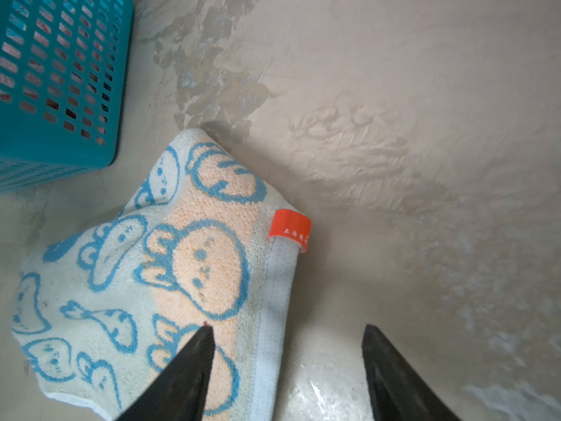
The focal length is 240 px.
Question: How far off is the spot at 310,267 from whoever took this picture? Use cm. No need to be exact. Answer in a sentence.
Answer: Relative to the camera, the spot at 310,267 sits at a depth of 14 cm.

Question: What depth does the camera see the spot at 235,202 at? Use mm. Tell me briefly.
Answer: The spot at 235,202 sits 128 mm from the camera.

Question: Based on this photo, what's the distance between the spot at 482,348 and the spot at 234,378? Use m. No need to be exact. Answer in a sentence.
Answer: In the real scene, the spot at 482,348 and the spot at 234,378 are separated by 0.12 m, point to point.

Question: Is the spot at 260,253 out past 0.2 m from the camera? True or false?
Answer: false

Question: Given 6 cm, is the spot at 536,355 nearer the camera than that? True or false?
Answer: false

